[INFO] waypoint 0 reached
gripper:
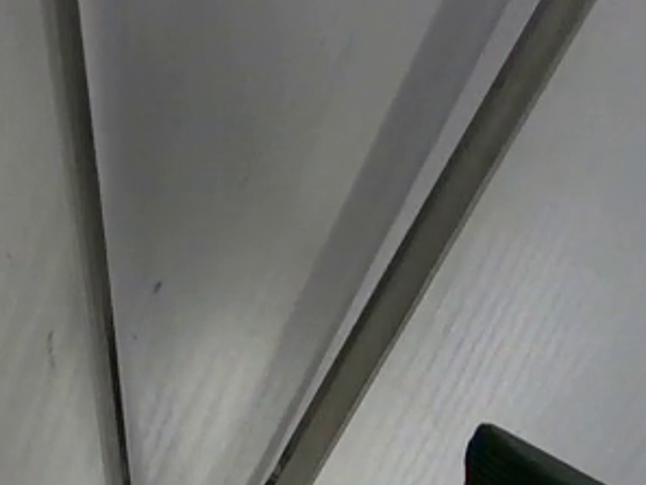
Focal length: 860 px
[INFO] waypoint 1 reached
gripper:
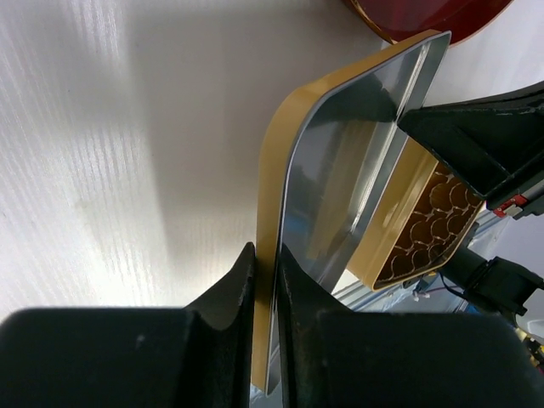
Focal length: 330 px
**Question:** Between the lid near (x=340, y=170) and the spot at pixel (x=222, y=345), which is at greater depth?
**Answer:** the lid near (x=340, y=170)

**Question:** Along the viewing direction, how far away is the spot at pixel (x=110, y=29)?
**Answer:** 5.7 inches

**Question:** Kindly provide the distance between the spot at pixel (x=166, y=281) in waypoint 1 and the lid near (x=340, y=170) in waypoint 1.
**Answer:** 5.8 inches

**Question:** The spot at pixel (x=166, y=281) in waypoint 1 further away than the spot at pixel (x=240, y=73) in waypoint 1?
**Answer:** yep

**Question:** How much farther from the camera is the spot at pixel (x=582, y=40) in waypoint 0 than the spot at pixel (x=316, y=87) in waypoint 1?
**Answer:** 3.0 inches

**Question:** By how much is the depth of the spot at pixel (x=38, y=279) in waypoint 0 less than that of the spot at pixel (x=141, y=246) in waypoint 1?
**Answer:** 1.2 inches

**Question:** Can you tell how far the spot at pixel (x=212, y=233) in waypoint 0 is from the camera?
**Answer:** 7.3 inches

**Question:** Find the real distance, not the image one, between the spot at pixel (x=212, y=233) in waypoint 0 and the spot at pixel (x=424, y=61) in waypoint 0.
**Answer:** 2.2 inches

